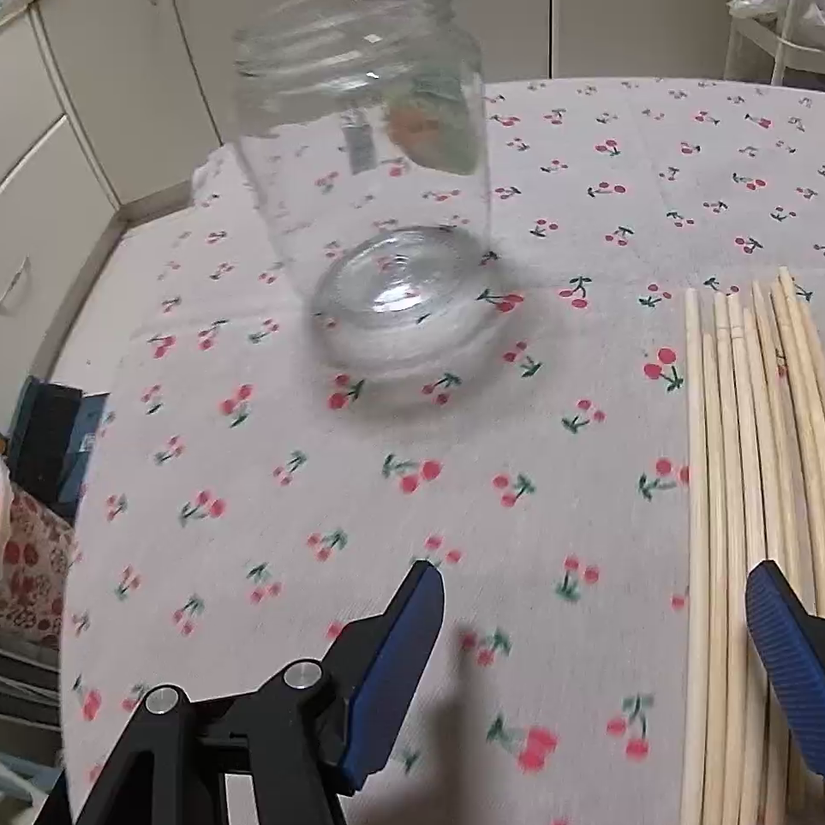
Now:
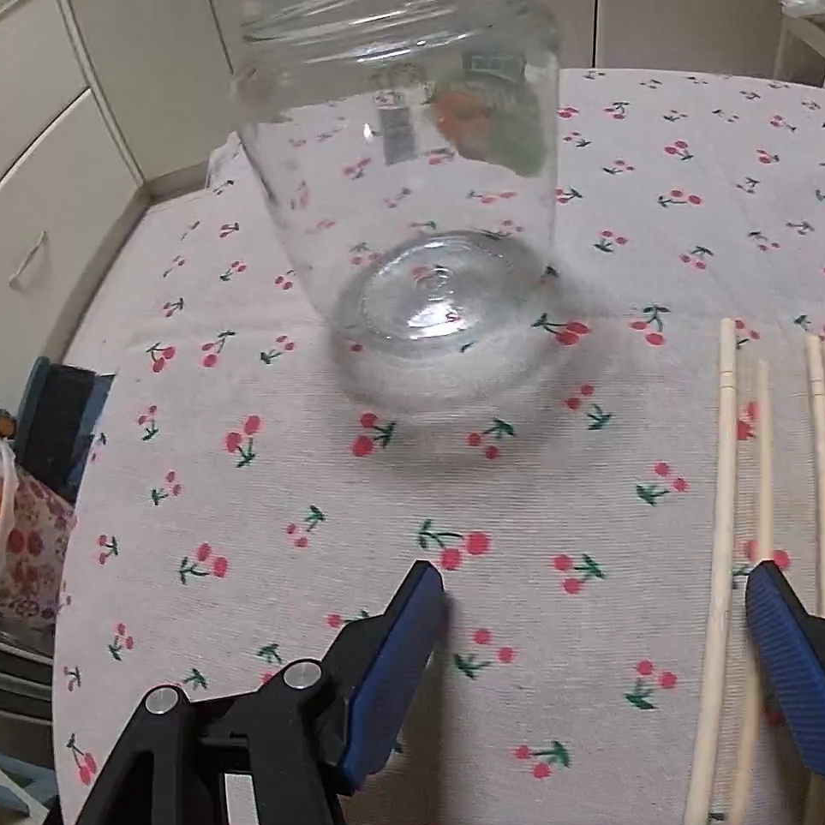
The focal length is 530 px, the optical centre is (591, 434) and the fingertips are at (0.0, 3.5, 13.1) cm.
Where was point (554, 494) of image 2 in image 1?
[493, 426]
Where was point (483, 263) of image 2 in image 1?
[436, 251]
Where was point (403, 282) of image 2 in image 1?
[369, 269]
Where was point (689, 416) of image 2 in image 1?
[607, 361]
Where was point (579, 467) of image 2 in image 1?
[514, 405]
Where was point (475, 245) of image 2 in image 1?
[429, 237]
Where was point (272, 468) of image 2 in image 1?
[262, 423]
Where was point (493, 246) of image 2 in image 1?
[445, 237]
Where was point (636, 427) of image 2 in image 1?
[562, 372]
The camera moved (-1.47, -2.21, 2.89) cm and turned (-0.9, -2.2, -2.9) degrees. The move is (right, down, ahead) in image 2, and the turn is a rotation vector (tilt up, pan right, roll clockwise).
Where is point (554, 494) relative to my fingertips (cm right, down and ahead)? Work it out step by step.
Same point in image 1: (493, 426)
Lens distortion: small
Without the rotation = (493, 426) rotated by (0.9, 2.2, 2.9) degrees = (515, 413)
Disparity in y = 413 - 494 = -81 px
Pixels from centre = 413 - 434 = -21 px
Depth = (focal length · move down - pixels from centre · move ahead) / disparity = (530 · (-2.21) - (-21) · 2.89) / (-81) = (-1171.3 - (-60.69)) / (-81) = -1110.61 / (-81) = 13.7 cm
Right of the camera = (x - centre x) · depth / focal length = (554 - 591) · 13.7 / 530 = -1.0 cm
Down from the camera = (y - centre y) · depth / focal length = (494 - 434) · 13.7 / 530 = 1.6 cm
Offset = (right, down, depth) - fingertips = (-1.0, 1.6, 13.7) - (0.0, 3.5, 13.1) = (-1.0, -1.9, 0.6) cm
Between the fingers? maybe
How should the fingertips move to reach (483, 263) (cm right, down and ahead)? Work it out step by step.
Same point in image 1: (436, 251)
Lens distortion: too large to triangulate
Depth by eye ≈ 14.9 cm
Right of the camera ≈ -3.2 cm
Down from the camera ≈ -5.1 cm
Offset = (right, down, depth) - fingertips = (-3.2, -5.1, 14.9) - (0.0, 3.5, 13.1) = (-3.2, -8.6, 1.8) cm
Between the fingers? no
